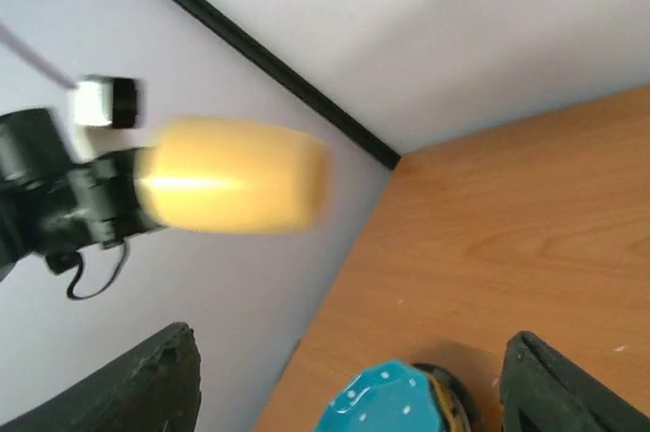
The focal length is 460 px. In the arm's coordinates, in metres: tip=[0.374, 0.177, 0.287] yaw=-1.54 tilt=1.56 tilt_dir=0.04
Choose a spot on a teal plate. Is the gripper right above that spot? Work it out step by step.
Teal plate: pixel (383, 424)
Spot straight below the gripper: below the picture
Offset right in the picture: about -0.218 m
Offset up in the picture: about 0.202 m
Picture right, in the arm's axes = (cos(yaw), sin(yaw)) = (cos(-1.54), sin(-1.54)) = (0.031, -1.000)
Picture up, in the arm's axes = (-sin(yaw), cos(yaw)) = (1.000, 0.031)
Move = offset right * picture right + offset up * picture up = -0.218 * (0.031, -1.000) + 0.202 * (1.000, 0.031) = (0.195, 0.224) m
New position = tip + move = (0.374, 0.177) + (0.195, 0.224) = (0.569, 0.401) m
Distance to move = sqrt(0.195^2 + 0.224^2) = 0.297 m
Lined up (within 0.02 m)? 0.297 >= 0.02, so no
